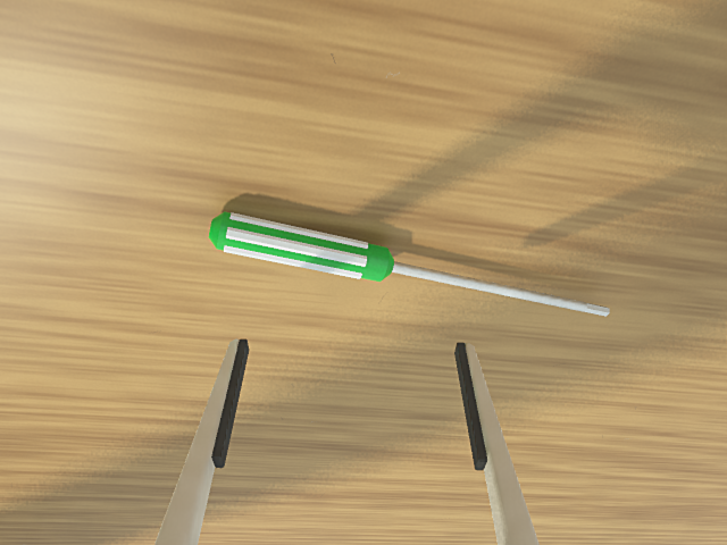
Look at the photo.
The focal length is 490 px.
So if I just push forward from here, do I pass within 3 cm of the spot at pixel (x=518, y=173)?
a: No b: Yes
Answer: a
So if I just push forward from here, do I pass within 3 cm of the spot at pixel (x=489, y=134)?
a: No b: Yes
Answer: a
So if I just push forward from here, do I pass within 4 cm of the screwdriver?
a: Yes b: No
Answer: a
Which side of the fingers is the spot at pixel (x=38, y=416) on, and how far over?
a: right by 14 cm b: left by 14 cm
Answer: b
